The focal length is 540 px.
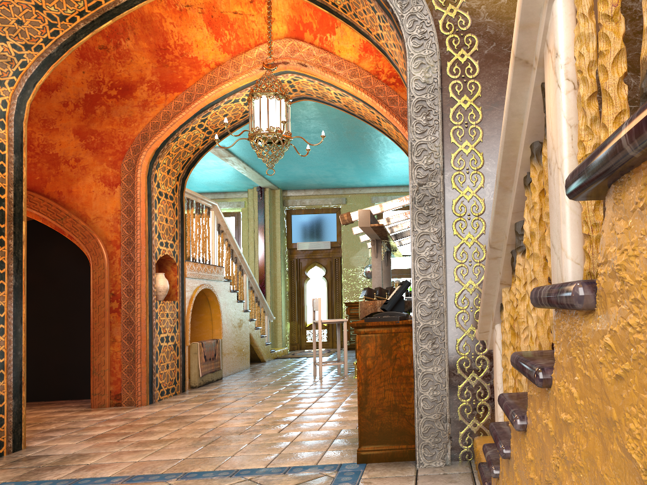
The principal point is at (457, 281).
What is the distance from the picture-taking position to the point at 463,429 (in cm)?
392

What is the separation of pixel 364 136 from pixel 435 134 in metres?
6.97

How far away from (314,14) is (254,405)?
4976 millimetres

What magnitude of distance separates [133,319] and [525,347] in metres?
6.58

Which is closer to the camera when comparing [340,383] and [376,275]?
[340,383]

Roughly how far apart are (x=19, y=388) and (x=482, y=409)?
4214 millimetres

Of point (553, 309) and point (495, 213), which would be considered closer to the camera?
point (553, 309)

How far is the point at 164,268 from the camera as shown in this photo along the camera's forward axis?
789 cm

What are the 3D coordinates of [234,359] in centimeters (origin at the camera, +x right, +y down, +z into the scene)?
(-408, 146, 1010)

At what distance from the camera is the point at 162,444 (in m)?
4.80

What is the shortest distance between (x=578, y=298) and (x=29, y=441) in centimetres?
620

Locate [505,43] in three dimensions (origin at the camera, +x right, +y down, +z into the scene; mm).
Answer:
(359, -1781, 4040)

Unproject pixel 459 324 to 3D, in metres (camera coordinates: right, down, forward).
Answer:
(0.05, 0.32, 3.94)

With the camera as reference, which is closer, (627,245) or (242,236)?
(627,245)

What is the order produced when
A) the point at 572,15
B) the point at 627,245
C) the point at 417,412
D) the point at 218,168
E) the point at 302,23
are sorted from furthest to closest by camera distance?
the point at 218,168, the point at 302,23, the point at 417,412, the point at 572,15, the point at 627,245

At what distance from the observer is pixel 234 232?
48.8 feet

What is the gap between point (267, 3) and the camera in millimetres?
6298

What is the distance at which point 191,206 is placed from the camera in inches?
342

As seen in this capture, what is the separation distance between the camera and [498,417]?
281 cm

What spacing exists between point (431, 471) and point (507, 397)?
6.53ft

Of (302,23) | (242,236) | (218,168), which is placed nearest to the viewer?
(302,23)

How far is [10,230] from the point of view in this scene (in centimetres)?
478

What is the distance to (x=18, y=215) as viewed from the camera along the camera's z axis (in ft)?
16.0
